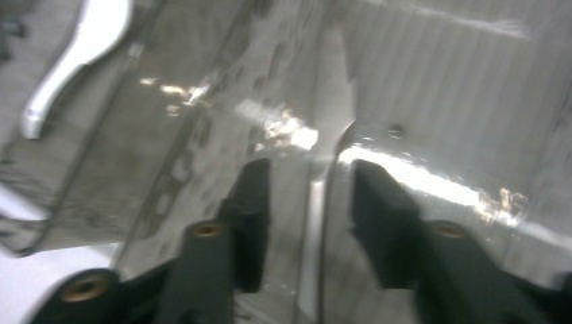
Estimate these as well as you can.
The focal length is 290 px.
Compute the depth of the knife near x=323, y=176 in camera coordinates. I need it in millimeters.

about 177 millimeters

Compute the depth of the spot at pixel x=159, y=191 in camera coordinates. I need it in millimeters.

about 194 millimeters

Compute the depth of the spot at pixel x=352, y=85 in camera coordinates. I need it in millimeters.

about 183 millimeters

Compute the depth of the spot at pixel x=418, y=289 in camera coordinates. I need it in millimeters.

about 68 millimeters

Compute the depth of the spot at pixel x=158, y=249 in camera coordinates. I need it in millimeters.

about 189 millimeters

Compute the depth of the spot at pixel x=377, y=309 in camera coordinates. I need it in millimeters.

about 158 millimeters

